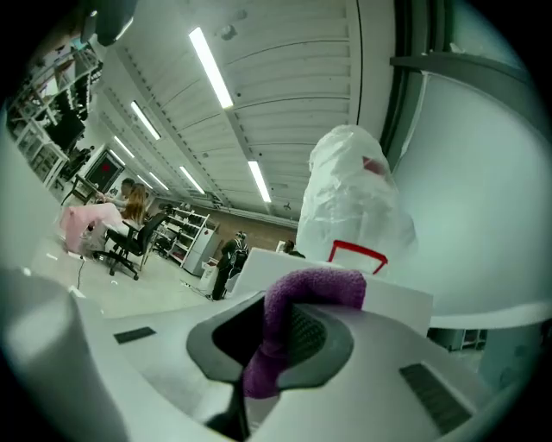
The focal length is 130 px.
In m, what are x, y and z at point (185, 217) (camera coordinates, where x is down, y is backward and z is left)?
(-0.288, -4.333, 3.446)

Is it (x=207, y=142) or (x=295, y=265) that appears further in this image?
(x=207, y=142)

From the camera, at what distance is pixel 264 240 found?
383.9 cm

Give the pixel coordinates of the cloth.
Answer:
(275, 317)

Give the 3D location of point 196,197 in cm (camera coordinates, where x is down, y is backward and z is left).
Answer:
(-113.3, -468.1, 320.6)

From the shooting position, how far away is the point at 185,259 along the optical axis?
3445 millimetres

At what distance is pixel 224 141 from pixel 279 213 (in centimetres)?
251.7

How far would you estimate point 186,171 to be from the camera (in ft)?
10.388

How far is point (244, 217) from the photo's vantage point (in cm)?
436.8

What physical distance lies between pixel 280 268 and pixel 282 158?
8.328 ft

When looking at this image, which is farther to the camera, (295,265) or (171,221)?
(171,221)

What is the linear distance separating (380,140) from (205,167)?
3.889 meters

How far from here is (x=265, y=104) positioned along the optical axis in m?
1.483

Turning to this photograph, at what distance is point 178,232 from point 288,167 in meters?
4.262

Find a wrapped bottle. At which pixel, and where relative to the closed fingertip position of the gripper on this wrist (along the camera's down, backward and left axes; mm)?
[354,203], offset (-93, -108, -148)

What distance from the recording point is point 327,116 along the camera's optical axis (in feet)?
4.627

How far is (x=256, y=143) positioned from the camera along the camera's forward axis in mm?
2173

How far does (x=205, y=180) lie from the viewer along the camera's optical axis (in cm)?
355.9
